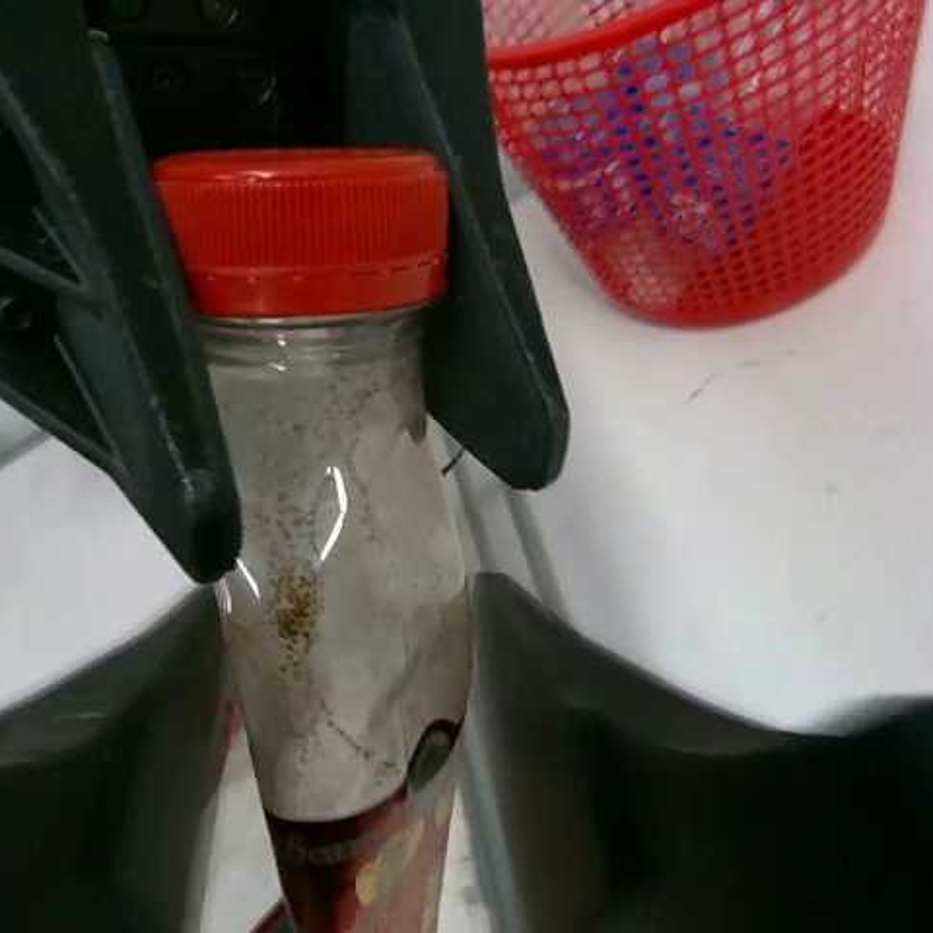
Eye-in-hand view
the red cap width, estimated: 2.0 centimetres
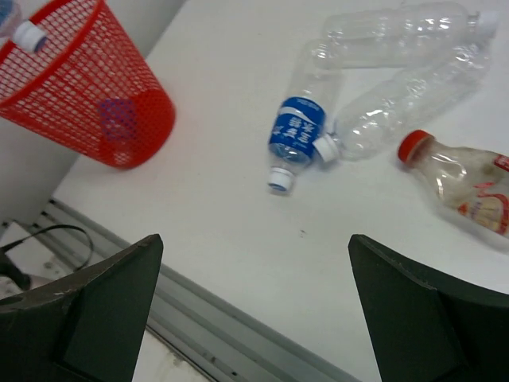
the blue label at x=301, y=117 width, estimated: 5.8 centimetres
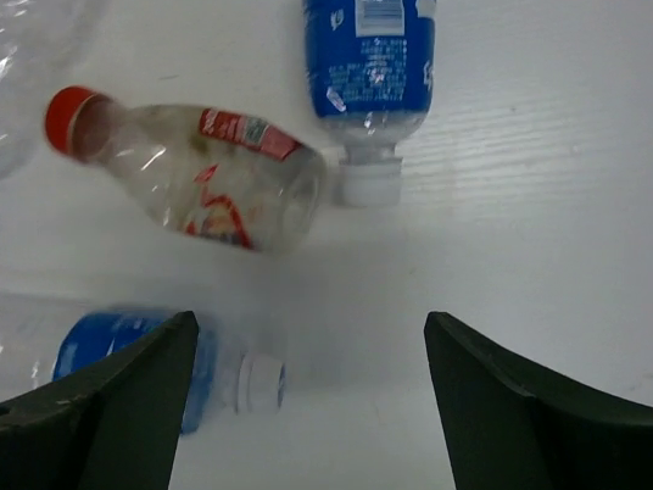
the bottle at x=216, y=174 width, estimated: 6.4 centimetres
